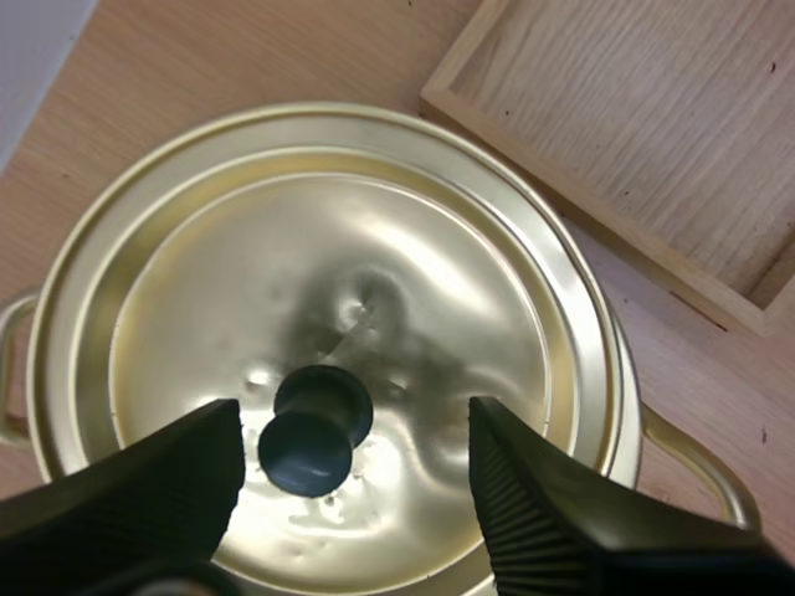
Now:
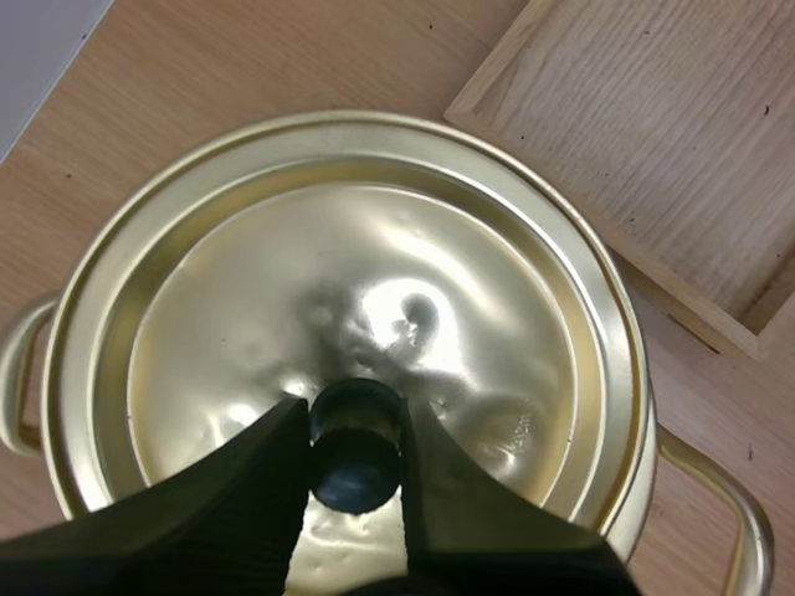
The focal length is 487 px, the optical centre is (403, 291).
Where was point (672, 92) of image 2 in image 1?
[667, 54]
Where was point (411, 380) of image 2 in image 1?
[374, 367]
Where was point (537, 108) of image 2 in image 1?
[521, 81]
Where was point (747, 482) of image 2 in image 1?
[760, 465]
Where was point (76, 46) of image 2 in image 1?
[64, 48]
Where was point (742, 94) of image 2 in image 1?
[745, 52]
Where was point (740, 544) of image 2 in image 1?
hidden
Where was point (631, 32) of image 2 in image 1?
out of view
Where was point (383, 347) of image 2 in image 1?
[348, 332]
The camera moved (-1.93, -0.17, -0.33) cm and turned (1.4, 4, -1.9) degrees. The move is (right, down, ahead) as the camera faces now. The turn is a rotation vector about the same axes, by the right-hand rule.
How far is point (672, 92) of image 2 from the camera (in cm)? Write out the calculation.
In image 1: (667, 54)
Lens distortion: small
With the camera's turn undone = (667, 54) rotated by (-1.4, -4, 1.9) degrees = (629, 84)
Disparity in x = 629 - 672 = -43 px
Pixels from centre = 629 - 403 = 226 px
Depth = (focal length * move right - pixels from centre * move ahead) / disparity = (487 * (-1.93) - 226 * (-0.33)) / (-43) = (-939.91 - (-74.58)) / (-43) = -865.33 / (-43) = 20.1 cm
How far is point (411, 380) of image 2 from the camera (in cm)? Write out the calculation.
In image 1: (374, 367)
Lens distortion: small
With the camera's turn undone = (374, 367) rotated by (-1.4, -4, 1.9) degrees = (337, 378)
Disparity in x = 337 - 411 = -74 px
Pixels from centre = 337 - 403 = -66 px
Depth = (focal length * move right - pixels from centre * move ahead) / disparity = (487 * (-1.93) - (-66) * (-0.33)) / (-74) = (-939.91 - 21.78) / (-74) = -961.69 / (-74) = 13.0 cm
